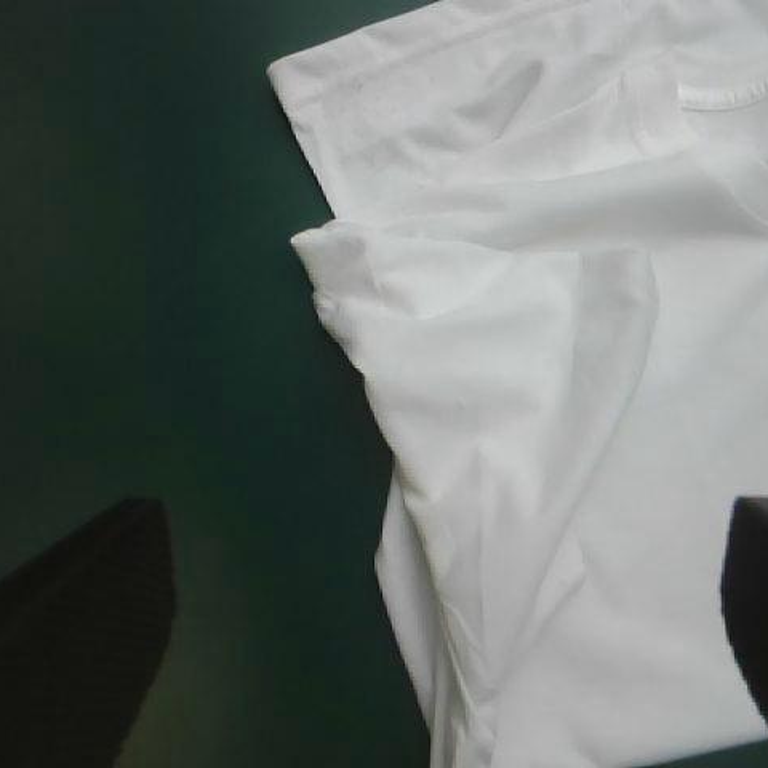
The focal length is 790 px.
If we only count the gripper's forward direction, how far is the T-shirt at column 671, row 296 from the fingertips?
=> To be level with the T-shirt at column 671, row 296, the gripper must still advance 226 millimetres.
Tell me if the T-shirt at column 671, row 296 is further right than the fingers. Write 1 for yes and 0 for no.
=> 1
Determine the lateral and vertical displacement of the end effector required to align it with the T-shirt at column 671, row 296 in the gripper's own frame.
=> To center the T-shirt at column 671, row 296 on the tool axis, the gripper moves 98 millimetres to the right and 30 millimetres down.
